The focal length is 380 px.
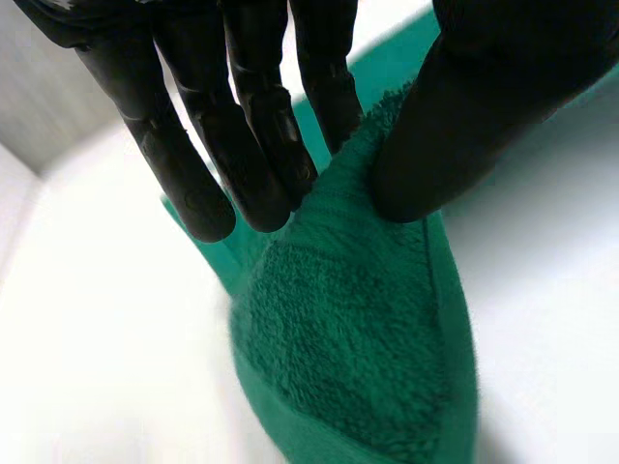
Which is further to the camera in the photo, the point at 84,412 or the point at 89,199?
the point at 89,199

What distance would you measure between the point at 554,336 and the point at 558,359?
13 millimetres

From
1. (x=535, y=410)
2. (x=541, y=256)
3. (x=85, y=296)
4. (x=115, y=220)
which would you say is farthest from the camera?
(x=115, y=220)

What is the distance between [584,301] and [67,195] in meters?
0.649

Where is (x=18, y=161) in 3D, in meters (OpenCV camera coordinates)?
(-0.500, -0.126, 0.645)

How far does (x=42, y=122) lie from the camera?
2.109ft

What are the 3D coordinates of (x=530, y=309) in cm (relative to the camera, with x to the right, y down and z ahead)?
(13.6, 4.6, 23.3)

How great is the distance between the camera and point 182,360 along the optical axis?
0.276 metres

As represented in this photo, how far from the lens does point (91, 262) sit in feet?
1.317

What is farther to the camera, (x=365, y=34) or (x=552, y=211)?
(x=365, y=34)

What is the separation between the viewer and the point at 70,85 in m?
0.630

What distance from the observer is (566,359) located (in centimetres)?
21.1

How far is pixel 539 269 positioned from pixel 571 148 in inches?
4.68

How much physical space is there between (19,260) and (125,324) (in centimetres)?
29.4

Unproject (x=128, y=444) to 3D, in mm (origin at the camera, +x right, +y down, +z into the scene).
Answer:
(-121, 139, 250)

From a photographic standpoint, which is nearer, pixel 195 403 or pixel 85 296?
pixel 195 403

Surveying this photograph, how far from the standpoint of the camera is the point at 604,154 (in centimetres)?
28.6

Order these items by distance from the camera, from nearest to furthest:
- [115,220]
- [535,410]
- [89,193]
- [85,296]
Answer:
[535,410] → [85,296] → [115,220] → [89,193]

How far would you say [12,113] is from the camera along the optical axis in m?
0.620

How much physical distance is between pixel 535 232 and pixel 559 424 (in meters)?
0.125

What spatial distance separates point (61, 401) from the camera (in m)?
0.285

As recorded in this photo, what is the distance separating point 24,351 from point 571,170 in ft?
1.609

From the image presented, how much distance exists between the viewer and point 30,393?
0.996ft
